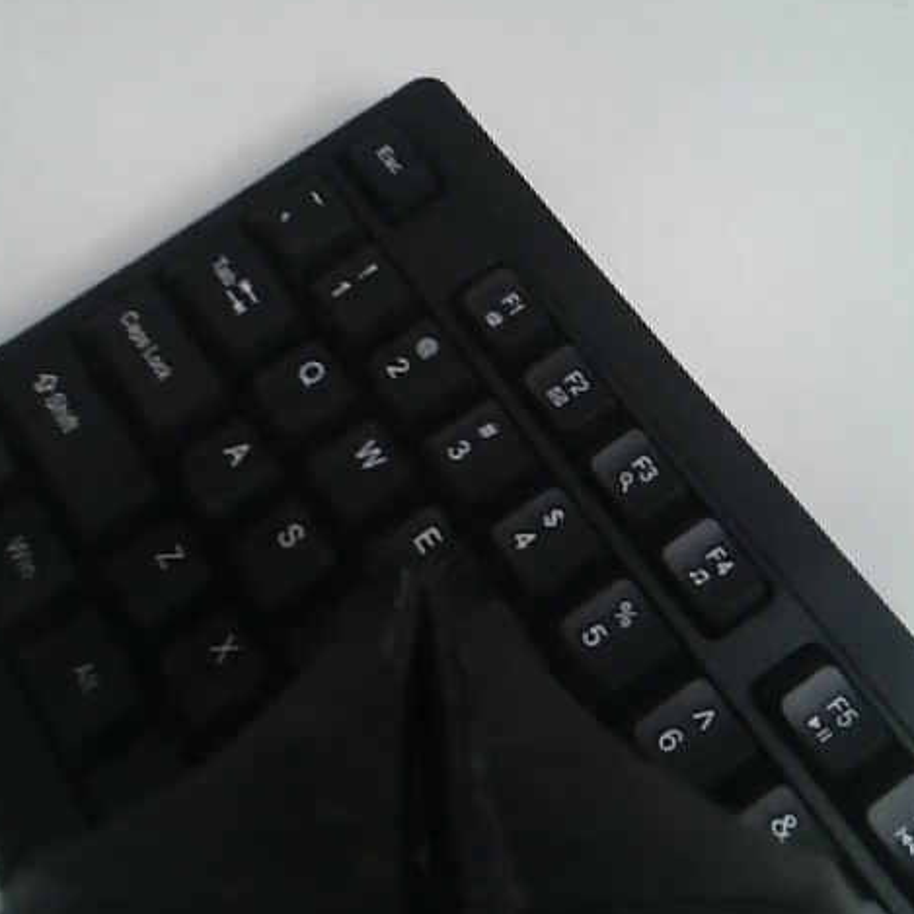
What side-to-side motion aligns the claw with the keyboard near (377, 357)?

Left 0.6 cm

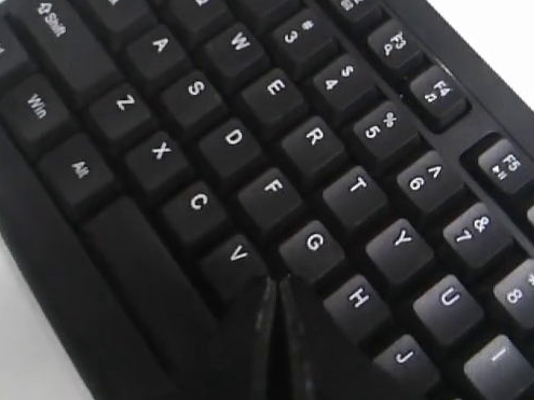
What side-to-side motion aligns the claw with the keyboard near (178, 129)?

Left 2.7 cm

